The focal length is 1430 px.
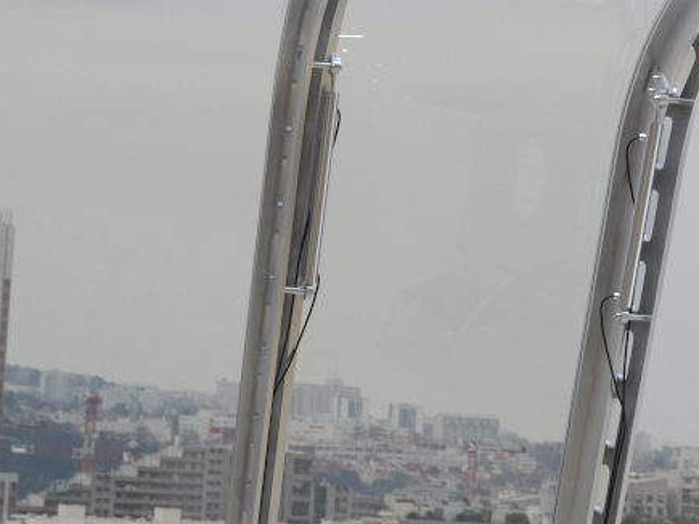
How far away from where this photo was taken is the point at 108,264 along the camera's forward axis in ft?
18.9

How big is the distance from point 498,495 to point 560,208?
1274 millimetres

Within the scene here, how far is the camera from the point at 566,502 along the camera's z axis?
6.33 metres

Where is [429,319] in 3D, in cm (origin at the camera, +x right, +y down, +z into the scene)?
(34, 24, 610)

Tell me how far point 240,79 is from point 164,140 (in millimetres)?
385

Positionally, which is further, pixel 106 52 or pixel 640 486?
pixel 640 486

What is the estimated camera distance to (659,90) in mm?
5849

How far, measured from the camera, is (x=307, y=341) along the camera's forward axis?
600 centimetres

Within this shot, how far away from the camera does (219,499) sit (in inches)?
237

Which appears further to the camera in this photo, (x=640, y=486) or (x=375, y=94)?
(x=640, y=486)

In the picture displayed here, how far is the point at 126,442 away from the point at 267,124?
1.44m

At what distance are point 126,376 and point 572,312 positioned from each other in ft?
6.32

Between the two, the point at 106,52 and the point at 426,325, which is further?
the point at 426,325

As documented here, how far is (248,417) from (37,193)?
1.27 m

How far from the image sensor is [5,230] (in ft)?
18.5

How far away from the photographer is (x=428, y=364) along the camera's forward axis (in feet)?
20.1

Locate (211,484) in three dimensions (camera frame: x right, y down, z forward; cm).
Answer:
(-59, 95, 601)

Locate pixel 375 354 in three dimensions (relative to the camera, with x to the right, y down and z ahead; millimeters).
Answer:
(107, 392, 6072)

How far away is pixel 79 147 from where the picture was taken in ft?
18.6

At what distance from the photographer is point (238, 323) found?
5918 mm

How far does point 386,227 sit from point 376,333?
45 centimetres
